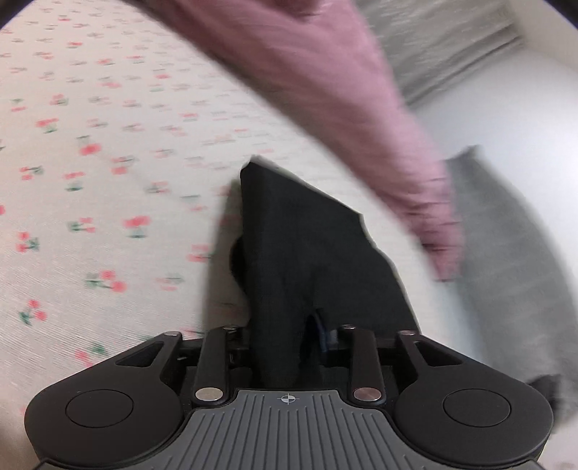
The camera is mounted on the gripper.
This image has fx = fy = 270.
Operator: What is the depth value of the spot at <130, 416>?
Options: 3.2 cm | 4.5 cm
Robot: 4.5 cm
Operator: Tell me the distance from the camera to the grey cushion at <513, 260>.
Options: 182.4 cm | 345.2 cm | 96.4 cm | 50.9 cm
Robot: 96.4 cm
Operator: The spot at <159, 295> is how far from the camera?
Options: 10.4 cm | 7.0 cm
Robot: 10.4 cm
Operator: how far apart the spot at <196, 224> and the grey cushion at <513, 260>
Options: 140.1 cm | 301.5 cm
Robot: 140.1 cm
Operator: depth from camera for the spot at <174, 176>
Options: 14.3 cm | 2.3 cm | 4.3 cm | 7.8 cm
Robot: 14.3 cm
